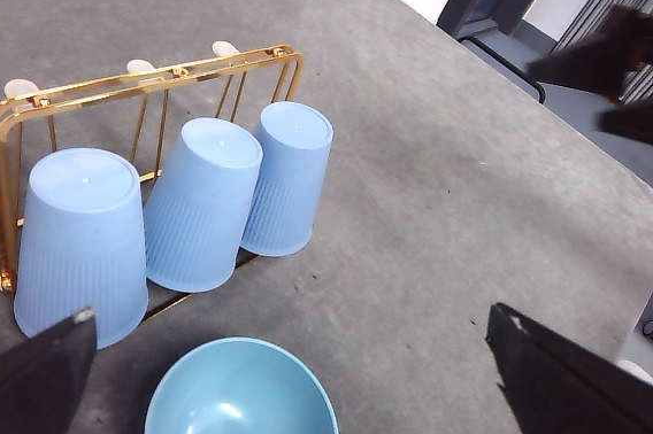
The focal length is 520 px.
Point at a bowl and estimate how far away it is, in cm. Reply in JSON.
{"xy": [237, 405], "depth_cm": 36.7}
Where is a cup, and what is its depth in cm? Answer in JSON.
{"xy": [82, 245], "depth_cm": 28.8}
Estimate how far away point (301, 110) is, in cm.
40.0
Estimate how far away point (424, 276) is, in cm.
54.2
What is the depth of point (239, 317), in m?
0.436
